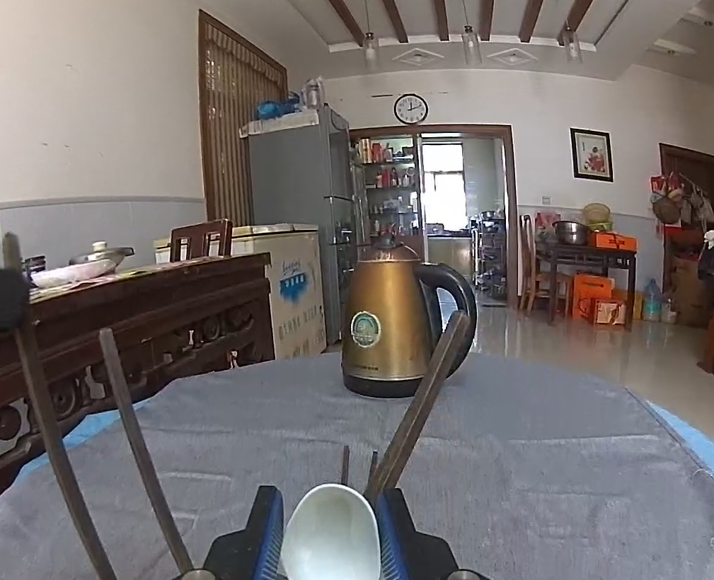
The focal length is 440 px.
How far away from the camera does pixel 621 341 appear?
10.474 feet

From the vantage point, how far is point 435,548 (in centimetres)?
8.4

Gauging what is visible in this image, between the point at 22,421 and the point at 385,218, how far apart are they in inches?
184.47

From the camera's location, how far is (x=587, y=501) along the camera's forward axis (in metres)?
0.333

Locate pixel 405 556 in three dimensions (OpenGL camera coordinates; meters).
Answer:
(0.012, -0.056, -0.080)

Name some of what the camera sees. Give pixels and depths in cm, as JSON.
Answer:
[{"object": "white spoon", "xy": [327, 549], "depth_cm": 11.3}]

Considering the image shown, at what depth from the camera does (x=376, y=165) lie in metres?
4.878

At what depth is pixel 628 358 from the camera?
9.005ft

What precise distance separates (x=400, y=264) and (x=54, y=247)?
157.2cm

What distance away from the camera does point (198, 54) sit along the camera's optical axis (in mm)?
2563

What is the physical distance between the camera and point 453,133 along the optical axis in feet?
15.160

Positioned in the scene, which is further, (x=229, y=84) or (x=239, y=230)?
(x=229, y=84)

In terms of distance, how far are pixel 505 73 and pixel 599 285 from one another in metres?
2.526

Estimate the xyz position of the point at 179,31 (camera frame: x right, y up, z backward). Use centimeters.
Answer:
(-108.0, 177.4, -232.5)

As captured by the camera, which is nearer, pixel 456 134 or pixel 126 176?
pixel 126 176

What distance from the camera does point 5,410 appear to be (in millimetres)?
401

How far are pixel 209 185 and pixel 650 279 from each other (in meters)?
4.595

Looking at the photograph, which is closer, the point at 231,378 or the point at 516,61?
the point at 231,378
